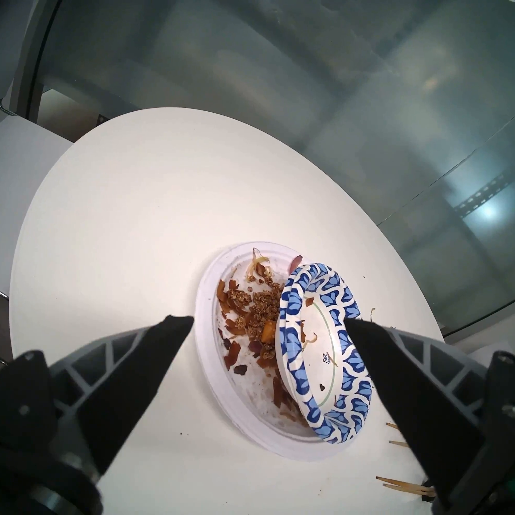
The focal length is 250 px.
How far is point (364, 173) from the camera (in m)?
0.903
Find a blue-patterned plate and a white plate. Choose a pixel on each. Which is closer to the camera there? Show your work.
Blue-patterned plate: at (327, 344), depth ≈ 32.1 cm
White plate: at (204, 312), depth ≈ 23.2 cm
Compare the depths: 23.2 < 32.1
Closer to the camera: white plate
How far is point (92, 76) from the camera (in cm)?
67.8
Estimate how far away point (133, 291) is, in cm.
22.0
